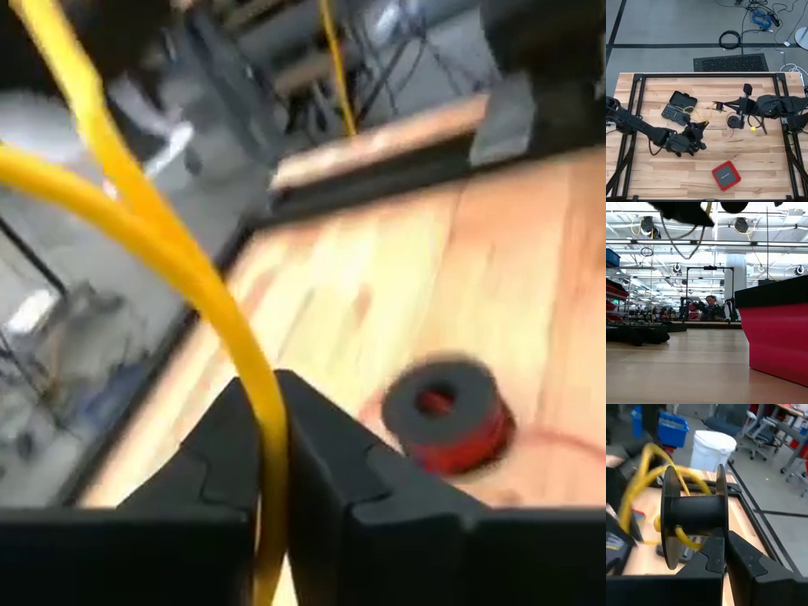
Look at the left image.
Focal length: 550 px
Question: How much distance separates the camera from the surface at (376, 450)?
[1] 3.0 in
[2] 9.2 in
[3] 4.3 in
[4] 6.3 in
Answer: 1

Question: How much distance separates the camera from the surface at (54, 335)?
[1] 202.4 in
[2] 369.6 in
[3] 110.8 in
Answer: 3

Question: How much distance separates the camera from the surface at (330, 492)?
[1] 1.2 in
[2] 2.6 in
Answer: 2

